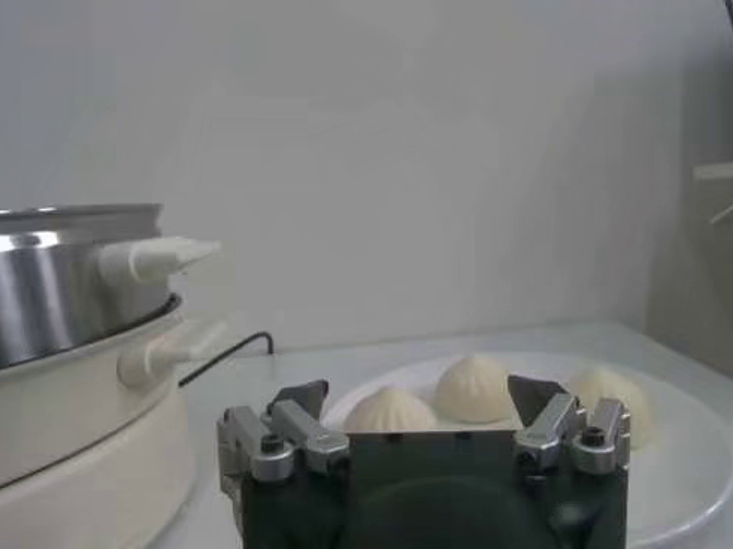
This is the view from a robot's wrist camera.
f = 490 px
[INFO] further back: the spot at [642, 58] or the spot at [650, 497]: the spot at [642, 58]
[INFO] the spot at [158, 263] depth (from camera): 29.4 cm
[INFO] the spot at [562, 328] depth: 69.4 cm
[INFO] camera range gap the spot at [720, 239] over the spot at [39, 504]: 43.5 cm
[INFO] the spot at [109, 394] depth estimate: 28.3 cm
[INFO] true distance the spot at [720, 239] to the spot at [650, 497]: 55.6 cm
